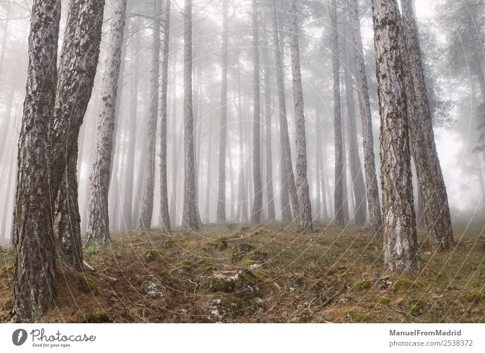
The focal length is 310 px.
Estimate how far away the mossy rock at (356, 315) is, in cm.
443.0
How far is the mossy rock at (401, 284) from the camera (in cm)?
508.2
